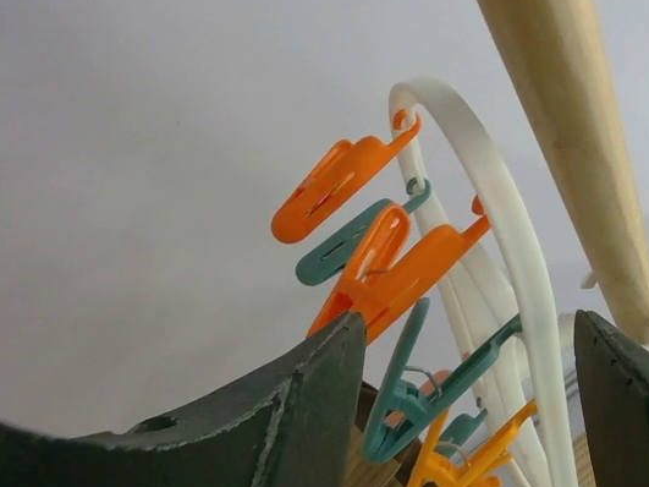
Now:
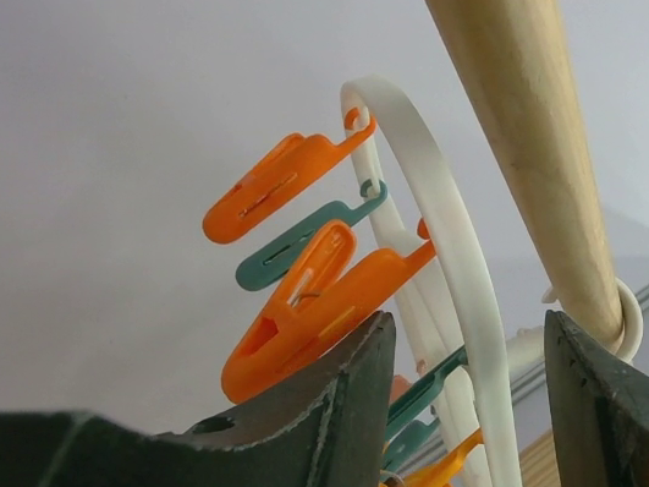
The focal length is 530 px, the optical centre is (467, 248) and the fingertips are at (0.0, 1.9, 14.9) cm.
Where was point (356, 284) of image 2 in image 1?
[418, 259]
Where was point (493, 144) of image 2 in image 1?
[535, 127]
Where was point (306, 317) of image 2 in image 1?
[377, 290]
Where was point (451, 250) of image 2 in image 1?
[504, 222]
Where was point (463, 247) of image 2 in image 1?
[515, 219]
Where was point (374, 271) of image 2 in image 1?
[435, 246]
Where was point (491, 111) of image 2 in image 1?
[535, 93]
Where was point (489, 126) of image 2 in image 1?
[533, 109]
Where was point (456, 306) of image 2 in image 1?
[510, 274]
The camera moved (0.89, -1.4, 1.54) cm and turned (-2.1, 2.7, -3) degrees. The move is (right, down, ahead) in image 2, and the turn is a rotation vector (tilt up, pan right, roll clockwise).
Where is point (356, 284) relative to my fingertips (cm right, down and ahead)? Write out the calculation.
Same point in image 1: (418, 259)
Lens distortion: small
With the camera's turn undone = (418, 259) rotated by (2.1, -2.7, 3) degrees = (393, 236)
Parallax in y = 236 - 284 = -48 px
Pixels from centre = 236 - 248 = -12 px
Depth = (focal length * move down - pixels from centre * move ahead) / parallax = (530 * (-1.4) - (-12) * 1.54) / (-48) = (-742 - (-18.48)) / (-48) = -723.52 / (-48) = 15.1 cm
Right of the camera = (x - centre x) * depth / focal length = (356 - 467) * 15.1 / 530 = -3.2 cm
Down from the camera = (y - centre y) * depth / focal length = (284 - 248) * 15.1 / 530 = 1.0 cm
From the fingertips = (right, down, depth) - fingertips = (-3.2, 1.0, 15.1) - (0.0, 1.9, 14.9) = (-3.2, -0.9, 0.2) cm
Between the fingers? maybe
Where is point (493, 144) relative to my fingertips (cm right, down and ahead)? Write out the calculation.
Same point in image 1: (535, 127)
Lens distortion: small
With the camera's turn undone = (535, 127) rotated by (2.1, -2.7, 3) degrees = (517, 110)
Parallax in y = 110 - 144 = -34 px
Pixels from centre = 110 - 248 = -138 px
Depth = (focal length * move down - pixels from centre * move ahead) / parallax = (530 * (-1.4) - (-138) * 1.54) / (-34) = (-742 - (-212.52)) / (-34) = -529.48 / (-34) = 15.6 cm
Right of the camera = (x - centre x) * depth / focal length = (493 - 467) * 15.6 / 530 = 0.8 cm
Down from the camera = (y - centre y) * depth / focal length = (144 - 248) * 15.6 / 530 = -3.1 cm
From the fingertips = (right, down, depth) - fingertips = (0.8, -3.1, 15.6) - (0.0, 1.9, 14.9) = (0.8, -5.0, 0.7) cm
Between the fingers? no
